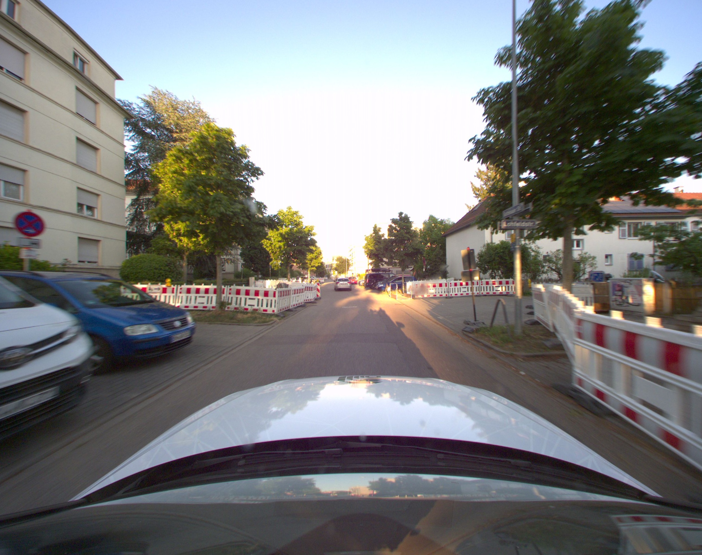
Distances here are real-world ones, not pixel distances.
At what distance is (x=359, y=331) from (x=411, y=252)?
674 inches

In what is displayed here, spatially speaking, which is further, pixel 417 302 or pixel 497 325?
pixel 417 302

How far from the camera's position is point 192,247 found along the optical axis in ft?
63.2

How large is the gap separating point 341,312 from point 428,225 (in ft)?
77.5

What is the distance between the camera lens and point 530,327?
663 cm

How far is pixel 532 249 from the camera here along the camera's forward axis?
1562cm

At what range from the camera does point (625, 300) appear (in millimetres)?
9138

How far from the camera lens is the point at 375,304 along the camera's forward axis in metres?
14.8

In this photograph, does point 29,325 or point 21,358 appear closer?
point 21,358

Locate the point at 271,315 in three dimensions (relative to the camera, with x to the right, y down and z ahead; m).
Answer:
(-3.23, 1.50, 10.06)

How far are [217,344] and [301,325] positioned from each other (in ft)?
9.22

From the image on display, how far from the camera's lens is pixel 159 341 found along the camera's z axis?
4.59 metres

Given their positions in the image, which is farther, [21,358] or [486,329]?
[486,329]

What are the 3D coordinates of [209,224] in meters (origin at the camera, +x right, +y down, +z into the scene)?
(-5.11, -1.77, 9.18)

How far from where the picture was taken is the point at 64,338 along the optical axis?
2.76 meters

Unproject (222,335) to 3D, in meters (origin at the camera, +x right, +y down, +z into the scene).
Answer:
(-3.64, 1.59, 7.15)

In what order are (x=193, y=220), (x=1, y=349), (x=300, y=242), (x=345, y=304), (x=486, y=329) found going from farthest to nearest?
(x=300, y=242) > (x=345, y=304) > (x=193, y=220) > (x=486, y=329) > (x=1, y=349)

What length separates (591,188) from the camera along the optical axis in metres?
6.02

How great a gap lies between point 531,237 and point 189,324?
876 centimetres

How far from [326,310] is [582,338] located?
1040 cm

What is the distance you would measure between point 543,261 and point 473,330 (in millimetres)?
16128

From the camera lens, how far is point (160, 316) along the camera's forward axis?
15.9 ft

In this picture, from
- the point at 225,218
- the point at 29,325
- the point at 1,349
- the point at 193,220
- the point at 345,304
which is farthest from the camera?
the point at 345,304
